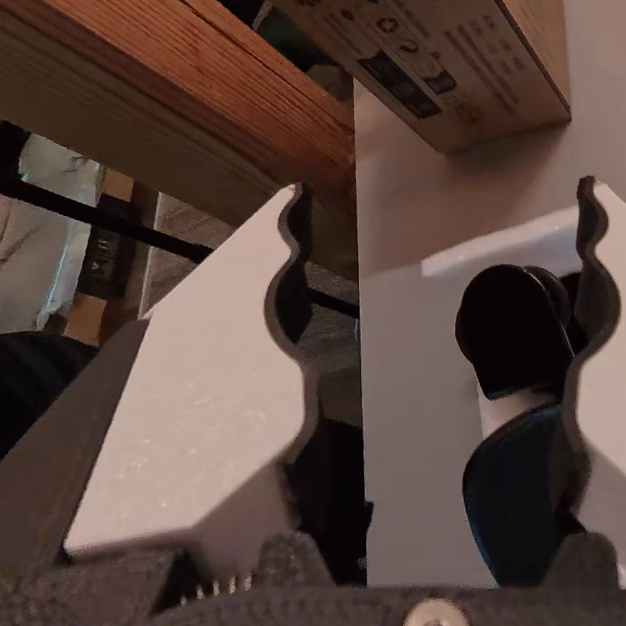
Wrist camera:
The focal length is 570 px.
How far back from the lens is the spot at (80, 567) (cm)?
about 7 cm

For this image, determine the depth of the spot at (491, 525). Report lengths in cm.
about 30 cm

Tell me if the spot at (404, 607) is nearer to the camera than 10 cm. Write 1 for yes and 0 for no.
1

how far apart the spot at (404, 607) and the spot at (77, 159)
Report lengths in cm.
about 254 cm

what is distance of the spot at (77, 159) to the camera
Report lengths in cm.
about 237 cm

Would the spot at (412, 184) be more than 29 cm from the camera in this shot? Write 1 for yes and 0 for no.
1

